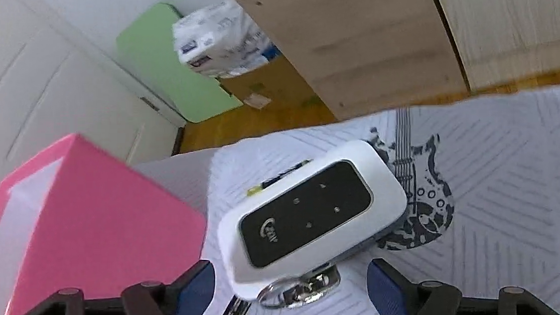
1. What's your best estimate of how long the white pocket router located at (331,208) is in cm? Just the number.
9.6
